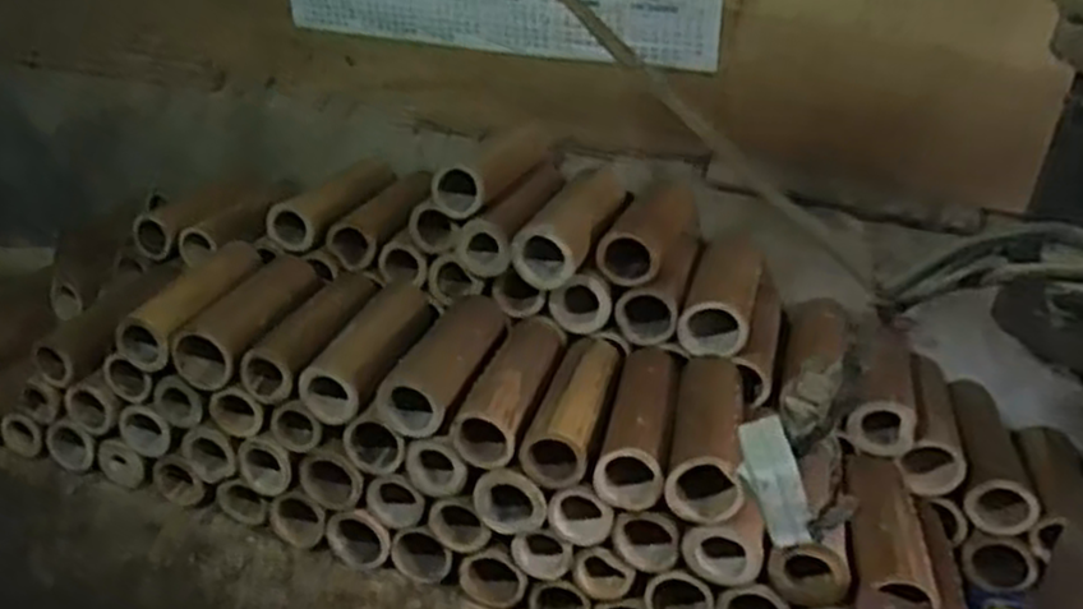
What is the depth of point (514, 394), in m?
0.816
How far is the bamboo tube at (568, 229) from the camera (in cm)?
92.6
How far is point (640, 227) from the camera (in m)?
0.902
